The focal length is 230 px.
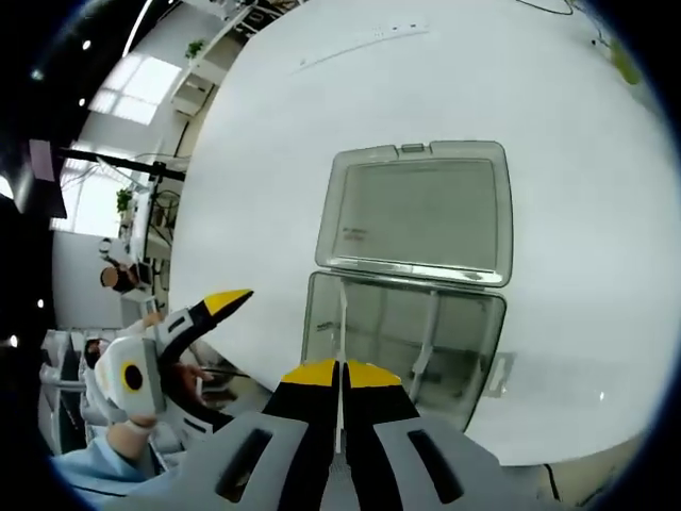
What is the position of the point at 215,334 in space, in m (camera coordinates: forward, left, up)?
(0.373, 0.245, -0.145)

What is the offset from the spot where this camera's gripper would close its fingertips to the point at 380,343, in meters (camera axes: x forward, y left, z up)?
(0.078, -0.034, -0.018)

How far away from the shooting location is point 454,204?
0.514ft

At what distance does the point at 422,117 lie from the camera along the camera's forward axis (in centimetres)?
19.4

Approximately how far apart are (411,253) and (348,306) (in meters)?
0.089

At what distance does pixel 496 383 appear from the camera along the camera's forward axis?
0.142 metres

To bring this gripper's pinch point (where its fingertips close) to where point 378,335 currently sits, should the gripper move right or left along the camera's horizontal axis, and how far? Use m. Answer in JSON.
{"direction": "right", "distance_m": 0.032}

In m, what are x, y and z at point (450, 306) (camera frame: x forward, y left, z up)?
(0.173, -0.093, -0.039)

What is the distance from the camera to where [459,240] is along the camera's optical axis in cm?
15.2

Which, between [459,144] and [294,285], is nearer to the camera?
[459,144]

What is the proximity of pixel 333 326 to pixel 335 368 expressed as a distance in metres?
0.129

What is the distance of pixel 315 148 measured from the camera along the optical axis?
0.269 metres

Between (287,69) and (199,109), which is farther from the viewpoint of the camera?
(199,109)

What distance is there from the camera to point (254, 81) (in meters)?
0.412

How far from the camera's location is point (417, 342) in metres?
0.185

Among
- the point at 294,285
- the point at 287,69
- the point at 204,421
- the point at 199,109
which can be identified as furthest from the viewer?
the point at 199,109

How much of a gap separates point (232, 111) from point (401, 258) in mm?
578

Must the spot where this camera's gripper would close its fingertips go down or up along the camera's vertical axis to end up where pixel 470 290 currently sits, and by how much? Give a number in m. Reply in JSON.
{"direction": "up", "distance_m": 0.040}

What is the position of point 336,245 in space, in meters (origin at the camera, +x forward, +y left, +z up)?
(0.203, 0.004, 0.013)

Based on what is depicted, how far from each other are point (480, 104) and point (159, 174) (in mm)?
960

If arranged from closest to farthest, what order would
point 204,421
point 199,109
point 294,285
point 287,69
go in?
point 204,421 < point 294,285 < point 287,69 < point 199,109

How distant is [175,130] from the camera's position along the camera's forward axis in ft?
9.539

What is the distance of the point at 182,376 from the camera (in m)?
0.178

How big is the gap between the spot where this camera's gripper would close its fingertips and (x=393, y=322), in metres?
0.086

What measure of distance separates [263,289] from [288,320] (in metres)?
0.063

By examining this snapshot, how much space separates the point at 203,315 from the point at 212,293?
242 mm
